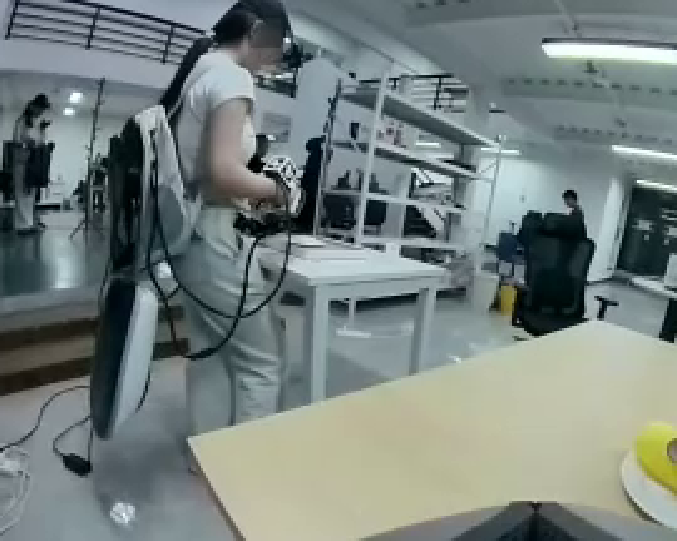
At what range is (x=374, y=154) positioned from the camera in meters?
3.476

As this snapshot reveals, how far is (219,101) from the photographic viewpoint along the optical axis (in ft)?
3.594

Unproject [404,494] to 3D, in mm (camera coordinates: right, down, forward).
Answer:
(41, 183, 281)

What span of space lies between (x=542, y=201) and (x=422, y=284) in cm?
426.3

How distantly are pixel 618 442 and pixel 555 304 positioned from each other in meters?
2.144

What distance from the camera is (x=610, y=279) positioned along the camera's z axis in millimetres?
4035

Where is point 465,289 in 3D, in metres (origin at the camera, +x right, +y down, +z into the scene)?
(1.450, 0.204, 4.316)

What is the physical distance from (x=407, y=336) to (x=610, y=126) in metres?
4.164

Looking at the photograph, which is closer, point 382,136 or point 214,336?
point 214,336

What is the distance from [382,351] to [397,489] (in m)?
2.360

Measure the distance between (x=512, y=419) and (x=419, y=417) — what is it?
112mm

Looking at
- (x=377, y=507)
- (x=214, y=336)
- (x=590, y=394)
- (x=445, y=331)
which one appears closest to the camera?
(x=377, y=507)

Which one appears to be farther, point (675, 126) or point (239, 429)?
point (675, 126)

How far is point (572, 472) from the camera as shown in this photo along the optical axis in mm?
283

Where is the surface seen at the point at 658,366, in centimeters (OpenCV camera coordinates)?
(61.3, 18.6, 54.0)

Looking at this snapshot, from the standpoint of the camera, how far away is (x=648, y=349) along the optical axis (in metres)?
0.648

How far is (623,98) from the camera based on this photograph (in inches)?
129.49

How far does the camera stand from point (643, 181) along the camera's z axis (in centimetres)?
377.5

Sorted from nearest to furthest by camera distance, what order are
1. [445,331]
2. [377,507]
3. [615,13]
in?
[377,507] < [615,13] < [445,331]

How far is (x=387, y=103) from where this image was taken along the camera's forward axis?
3.253 m

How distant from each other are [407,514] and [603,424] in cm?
29.3

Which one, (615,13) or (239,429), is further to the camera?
(615,13)

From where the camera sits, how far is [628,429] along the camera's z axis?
34.2 centimetres
